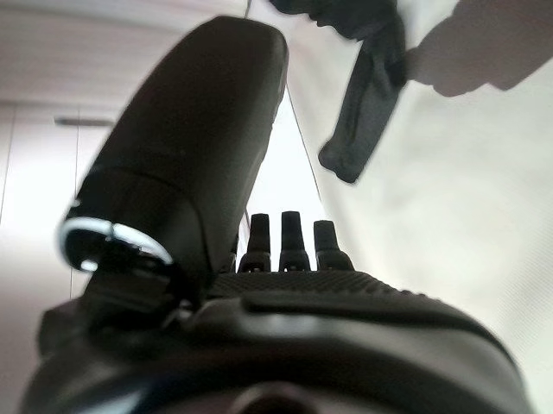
need distance the spot at column 500, row 78 to the spot at column 513, row 50
(Unit: centimetres)
2.4 cm.
How distant is the spot at column 424, row 283 from the spot at column 485, row 53 (centimetres)?
24.1 cm.
Tell me the distance between the spot at column 454, row 59 and the spot at column 447, row 50. (Unit: centimetres)
1.4 cm.
What's the z-distance of the spot at column 507, row 333 from the camera (centimetres)?
23.3 cm.
depth from camera for the spot at column 485, row 53
(Unit: centimetres)
24.4 cm.
I want to know how far the spot at column 454, row 59 is from the camera. (Unit: centimetres)
26.9 cm.
How much further from the lens than the spot at column 513, row 50 is the spot at column 447, row 50 (centimetres)?
5.2 cm.
Could you estimate how far the spot at column 424, row 283 is from the camera (centimetres)?
30.2 cm.
